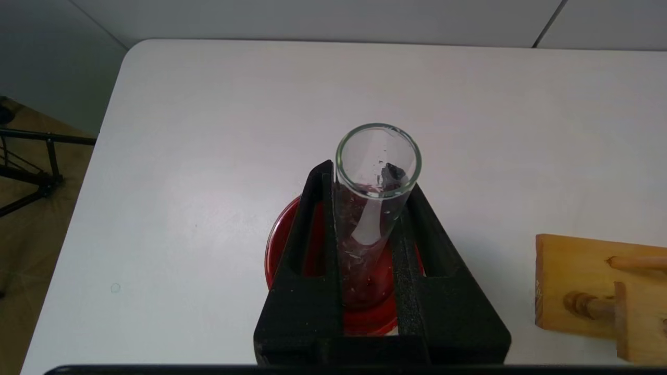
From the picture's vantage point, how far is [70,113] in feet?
2.21

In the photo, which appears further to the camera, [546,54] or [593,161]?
[546,54]

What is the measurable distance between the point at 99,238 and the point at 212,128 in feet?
0.47

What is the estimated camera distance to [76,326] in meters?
0.28

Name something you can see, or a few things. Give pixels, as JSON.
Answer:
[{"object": "empty clear glass tube", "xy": [375, 172]}]

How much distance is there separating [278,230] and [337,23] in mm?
198

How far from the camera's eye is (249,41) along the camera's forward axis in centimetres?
33.2

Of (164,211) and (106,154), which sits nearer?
(164,211)

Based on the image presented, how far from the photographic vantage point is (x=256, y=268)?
10.72 inches

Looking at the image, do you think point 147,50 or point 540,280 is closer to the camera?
point 540,280

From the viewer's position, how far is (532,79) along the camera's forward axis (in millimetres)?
277

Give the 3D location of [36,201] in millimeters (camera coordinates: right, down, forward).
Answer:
(-1119, 62, 1268)

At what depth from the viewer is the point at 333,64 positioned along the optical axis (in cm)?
31.0

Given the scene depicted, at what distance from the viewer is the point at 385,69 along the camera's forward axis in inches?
11.84

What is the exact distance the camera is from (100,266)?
29.4 cm

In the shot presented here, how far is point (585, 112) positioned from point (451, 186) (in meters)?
0.12

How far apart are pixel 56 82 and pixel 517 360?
0.69 metres

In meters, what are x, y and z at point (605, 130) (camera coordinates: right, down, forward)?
(0.213, -0.042, 0.258)
